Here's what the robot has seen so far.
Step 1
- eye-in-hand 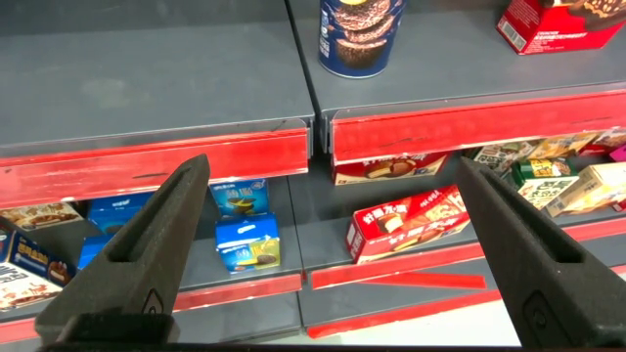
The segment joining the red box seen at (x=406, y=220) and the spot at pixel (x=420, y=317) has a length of 73 centimetres.
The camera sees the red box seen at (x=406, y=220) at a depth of 55 centimetres.
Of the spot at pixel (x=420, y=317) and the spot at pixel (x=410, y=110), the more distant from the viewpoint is the spot at pixel (x=420, y=317).
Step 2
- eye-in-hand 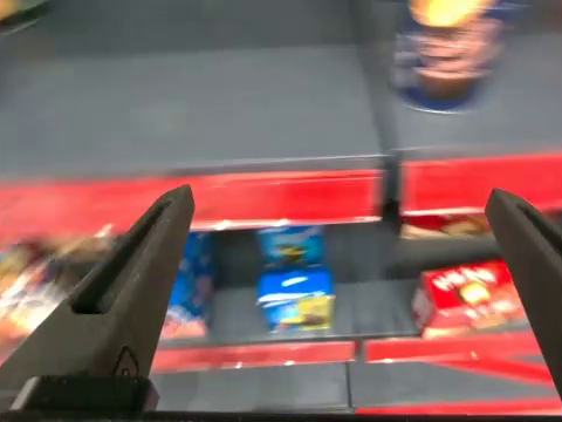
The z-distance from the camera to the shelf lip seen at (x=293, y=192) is 27 centimetres.
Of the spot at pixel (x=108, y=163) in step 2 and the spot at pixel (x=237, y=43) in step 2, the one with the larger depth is the spot at pixel (x=237, y=43) in step 2.
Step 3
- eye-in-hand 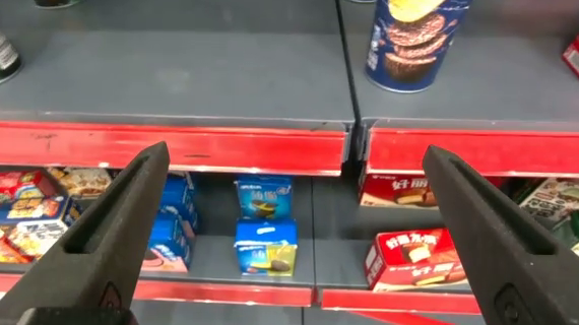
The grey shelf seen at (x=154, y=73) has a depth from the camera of 32 centimetres.
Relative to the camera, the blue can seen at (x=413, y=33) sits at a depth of 26 centimetres.
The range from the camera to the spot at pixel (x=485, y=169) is 29 centimetres.
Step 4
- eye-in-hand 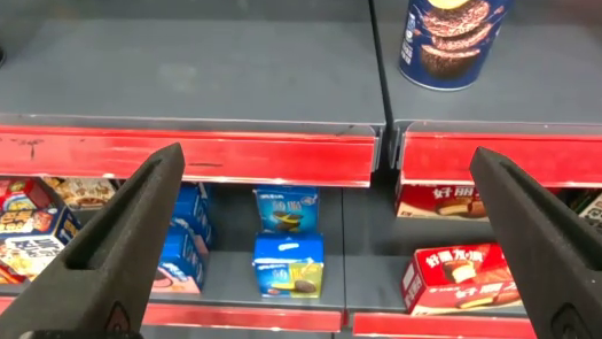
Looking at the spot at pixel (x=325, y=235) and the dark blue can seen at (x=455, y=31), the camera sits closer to the dark blue can seen at (x=455, y=31).
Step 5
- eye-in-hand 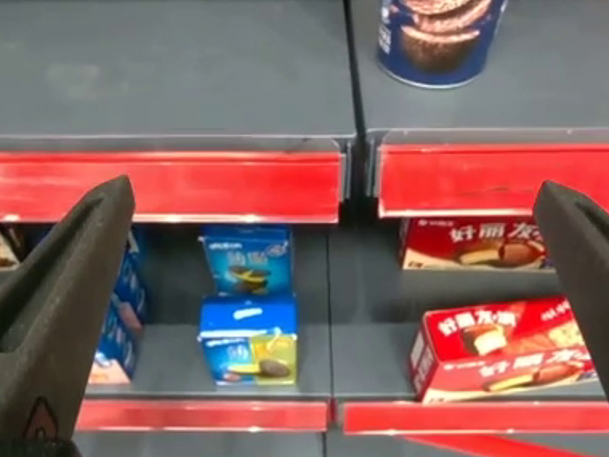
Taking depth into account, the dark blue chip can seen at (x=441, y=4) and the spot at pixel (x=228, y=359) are 43 centimetres apart.
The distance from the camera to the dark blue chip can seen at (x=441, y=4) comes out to 26 centimetres.
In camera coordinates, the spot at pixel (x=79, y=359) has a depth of 9 centimetres.
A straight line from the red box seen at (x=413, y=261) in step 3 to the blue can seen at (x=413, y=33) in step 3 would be 38 centimetres long.
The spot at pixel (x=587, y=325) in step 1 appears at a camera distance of 6 centimetres.
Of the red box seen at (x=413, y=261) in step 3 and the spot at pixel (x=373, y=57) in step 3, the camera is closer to the spot at pixel (x=373, y=57) in step 3.
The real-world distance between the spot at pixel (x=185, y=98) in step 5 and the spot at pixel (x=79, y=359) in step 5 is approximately 23 centimetres.
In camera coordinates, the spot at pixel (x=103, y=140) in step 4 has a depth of 28 centimetres.
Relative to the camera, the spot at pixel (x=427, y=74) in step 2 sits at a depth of 25 centimetres.
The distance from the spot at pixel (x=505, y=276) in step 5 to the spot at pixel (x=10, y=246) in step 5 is 67 centimetres.
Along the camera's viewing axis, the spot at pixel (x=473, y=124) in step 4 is 27 centimetres out.
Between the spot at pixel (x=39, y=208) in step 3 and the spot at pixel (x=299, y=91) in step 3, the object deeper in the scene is the spot at pixel (x=39, y=208) in step 3.
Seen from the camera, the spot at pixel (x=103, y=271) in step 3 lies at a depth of 7 centimetres.
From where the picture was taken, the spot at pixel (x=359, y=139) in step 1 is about 27 centimetres away.
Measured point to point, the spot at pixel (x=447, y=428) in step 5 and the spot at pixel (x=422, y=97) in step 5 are 47 centimetres apart.
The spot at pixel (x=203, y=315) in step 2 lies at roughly 62 centimetres from the camera.
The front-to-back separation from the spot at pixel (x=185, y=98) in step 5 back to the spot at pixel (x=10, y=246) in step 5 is 39 centimetres.
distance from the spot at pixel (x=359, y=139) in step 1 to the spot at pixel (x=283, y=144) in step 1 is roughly 6 centimetres
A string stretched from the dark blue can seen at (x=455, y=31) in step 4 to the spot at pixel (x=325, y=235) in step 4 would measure 50 centimetres.
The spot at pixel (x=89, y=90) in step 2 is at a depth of 34 centimetres.
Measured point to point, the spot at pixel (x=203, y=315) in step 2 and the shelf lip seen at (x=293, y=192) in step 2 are 42 centimetres apart.
